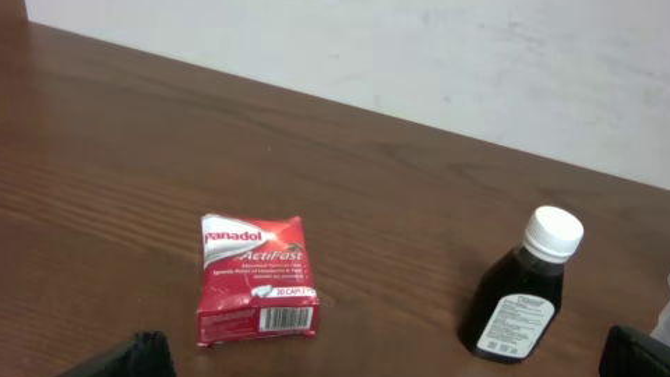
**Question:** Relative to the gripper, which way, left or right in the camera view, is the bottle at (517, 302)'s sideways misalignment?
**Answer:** Right.

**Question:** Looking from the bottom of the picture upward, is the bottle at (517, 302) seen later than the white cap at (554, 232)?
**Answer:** No.

